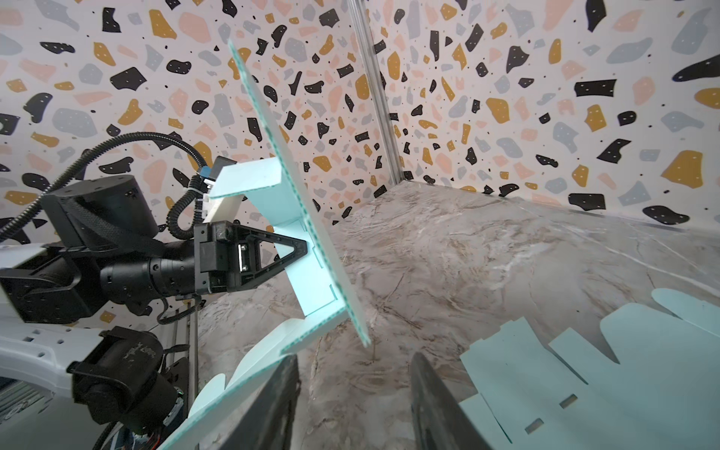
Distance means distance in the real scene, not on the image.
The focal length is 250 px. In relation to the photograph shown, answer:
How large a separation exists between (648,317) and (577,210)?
0.282 m

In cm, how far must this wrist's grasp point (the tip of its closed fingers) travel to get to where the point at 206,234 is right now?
21.1

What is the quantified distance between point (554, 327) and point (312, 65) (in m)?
0.759

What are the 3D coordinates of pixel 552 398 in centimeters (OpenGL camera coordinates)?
(20.7, -17.2, -26.4)

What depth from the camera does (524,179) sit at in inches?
22.57

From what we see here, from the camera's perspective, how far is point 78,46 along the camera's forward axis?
19.22 inches

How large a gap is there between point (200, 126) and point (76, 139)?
0.222m

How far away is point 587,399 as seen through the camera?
0.834 ft

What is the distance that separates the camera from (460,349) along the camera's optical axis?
341mm

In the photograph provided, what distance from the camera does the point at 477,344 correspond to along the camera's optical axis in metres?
0.306

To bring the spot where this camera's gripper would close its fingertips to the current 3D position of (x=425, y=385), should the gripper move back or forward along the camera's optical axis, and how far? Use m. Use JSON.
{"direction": "back", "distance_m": 0.018}

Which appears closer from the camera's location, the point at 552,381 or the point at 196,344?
the point at 552,381

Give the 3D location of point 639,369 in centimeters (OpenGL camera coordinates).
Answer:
(29.0, -14.0, -25.7)

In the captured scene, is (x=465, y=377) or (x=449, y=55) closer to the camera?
(x=465, y=377)

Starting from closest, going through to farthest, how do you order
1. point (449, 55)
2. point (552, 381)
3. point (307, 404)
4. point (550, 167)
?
point (552, 381), point (307, 404), point (550, 167), point (449, 55)

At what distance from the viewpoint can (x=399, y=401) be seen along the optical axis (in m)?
0.311

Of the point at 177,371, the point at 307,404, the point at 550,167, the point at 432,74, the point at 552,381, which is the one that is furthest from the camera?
the point at 432,74

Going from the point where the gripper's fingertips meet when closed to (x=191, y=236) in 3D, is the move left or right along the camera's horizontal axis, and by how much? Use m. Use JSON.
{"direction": "left", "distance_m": 0.179}

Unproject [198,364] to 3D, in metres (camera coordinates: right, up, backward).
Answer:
(-0.288, -0.248, -0.471)

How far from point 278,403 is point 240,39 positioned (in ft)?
2.492

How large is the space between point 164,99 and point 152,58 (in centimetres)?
7.6

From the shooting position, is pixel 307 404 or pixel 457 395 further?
pixel 307 404

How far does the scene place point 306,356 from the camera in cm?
40.9

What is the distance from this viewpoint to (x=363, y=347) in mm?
387

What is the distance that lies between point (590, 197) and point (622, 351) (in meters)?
0.324

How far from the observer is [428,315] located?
397mm

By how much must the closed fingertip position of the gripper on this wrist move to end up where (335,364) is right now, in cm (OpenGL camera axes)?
(-2.6, -14.9, -28.5)
